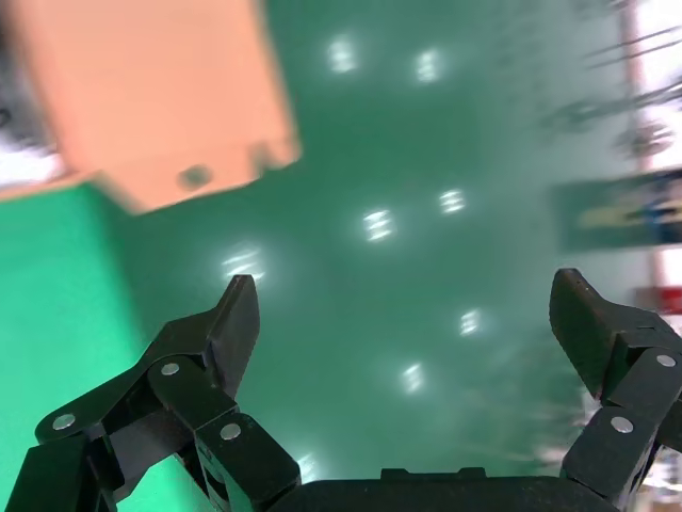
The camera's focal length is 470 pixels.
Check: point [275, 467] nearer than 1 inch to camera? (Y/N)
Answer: N
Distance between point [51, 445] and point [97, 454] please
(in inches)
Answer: 0.3
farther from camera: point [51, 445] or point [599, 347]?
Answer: point [599, 347]
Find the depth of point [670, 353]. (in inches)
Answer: 3.8
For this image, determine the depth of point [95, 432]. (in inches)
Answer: 3.5
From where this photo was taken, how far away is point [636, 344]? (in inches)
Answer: 4.0
